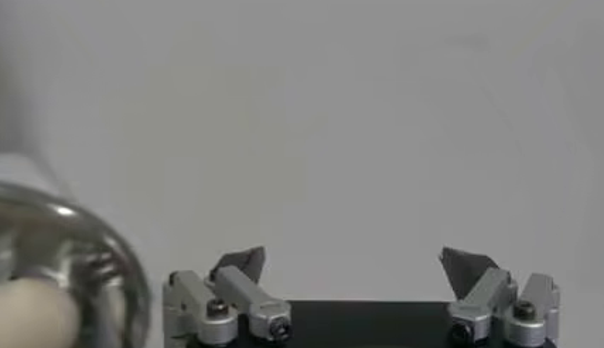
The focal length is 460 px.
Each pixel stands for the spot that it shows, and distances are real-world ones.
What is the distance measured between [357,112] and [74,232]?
0.258 m

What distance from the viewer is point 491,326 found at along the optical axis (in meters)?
0.151

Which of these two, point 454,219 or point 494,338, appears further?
point 454,219

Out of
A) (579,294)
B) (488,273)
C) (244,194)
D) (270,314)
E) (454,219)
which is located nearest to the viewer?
(270,314)

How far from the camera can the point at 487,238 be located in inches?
13.83

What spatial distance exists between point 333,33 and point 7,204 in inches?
12.39

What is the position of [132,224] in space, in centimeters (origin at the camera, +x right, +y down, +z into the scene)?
(-24.1, 7.1, 68.4)

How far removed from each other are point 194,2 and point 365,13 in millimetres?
242

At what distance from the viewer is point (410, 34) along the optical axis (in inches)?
14.53

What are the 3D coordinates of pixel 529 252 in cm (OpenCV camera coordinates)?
(16.7, 5.8, 33.1)

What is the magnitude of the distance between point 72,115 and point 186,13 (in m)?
0.327

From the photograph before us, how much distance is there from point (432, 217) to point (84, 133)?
590 mm

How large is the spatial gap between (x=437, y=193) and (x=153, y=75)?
0.413 meters

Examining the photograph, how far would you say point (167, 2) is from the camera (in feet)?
1.889

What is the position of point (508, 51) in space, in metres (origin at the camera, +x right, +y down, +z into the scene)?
(0.150, -0.089, 0.322)

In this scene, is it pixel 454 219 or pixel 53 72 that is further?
pixel 53 72

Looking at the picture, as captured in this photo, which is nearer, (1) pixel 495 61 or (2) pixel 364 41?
(1) pixel 495 61

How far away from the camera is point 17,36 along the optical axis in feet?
2.827

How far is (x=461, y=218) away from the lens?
1.188 ft

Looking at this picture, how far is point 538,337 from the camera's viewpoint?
139mm

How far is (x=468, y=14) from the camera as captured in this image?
0.336 metres

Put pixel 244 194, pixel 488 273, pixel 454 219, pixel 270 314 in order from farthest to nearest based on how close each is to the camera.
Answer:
pixel 244 194
pixel 454 219
pixel 488 273
pixel 270 314

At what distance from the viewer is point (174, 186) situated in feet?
1.996
